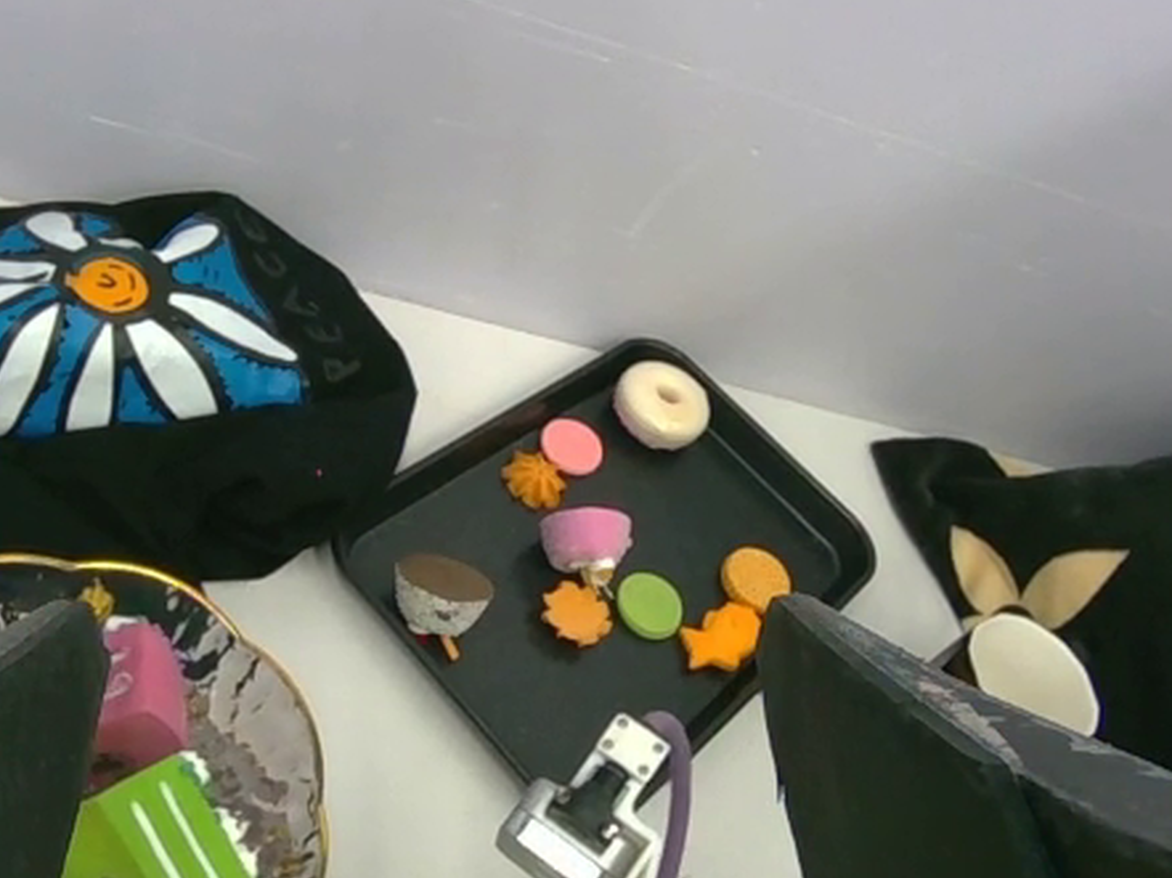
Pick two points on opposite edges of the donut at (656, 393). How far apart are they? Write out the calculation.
Physical size ≈ 6.8 cm
Opposite edges: (627, 370), (696, 439)
Apparent size = √((696 − 627)² + (439 − 370)²) = 98 px
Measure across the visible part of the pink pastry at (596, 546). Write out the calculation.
Physical size ≈ 5.2 cm
Opposite edges: (544, 546), (629, 546)
Apparent size = 629 − 544 = 85 px
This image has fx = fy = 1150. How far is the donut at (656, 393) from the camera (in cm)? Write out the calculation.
Depth = focal length × physical size ÷ apparent size = 1150 × 6.8 ÷ 98 = 79.8 cm
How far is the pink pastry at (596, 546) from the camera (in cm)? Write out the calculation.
Depth = focal length × physical size ÷ apparent size = 1150 × 5.2 ÷ 85 = 70.4 cm
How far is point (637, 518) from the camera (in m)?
0.775
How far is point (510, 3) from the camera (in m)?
0.645
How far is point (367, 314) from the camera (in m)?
0.736
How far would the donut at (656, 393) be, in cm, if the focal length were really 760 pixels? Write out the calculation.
Depth = focal length × physical size ÷ apparent size = 760 × 6.8 ÷ 98 = 52.7 cm
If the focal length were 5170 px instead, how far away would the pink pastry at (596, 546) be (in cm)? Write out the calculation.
Depth = focal length × physical size ÷ apparent size = 5170 × 5.2 ÷ 85 = 316.3 cm
